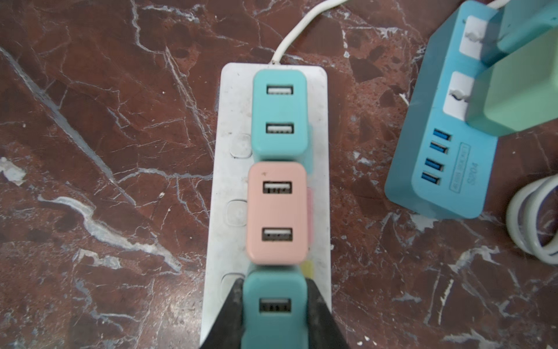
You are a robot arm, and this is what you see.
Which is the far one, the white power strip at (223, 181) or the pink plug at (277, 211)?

The white power strip

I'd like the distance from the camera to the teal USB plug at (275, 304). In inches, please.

Roughly 3.0 in

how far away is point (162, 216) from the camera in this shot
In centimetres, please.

Roughly 15.6 cm

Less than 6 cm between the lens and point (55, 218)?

No

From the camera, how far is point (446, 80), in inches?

Roughly 5.7 in

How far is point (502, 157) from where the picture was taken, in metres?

Roughly 0.167 m

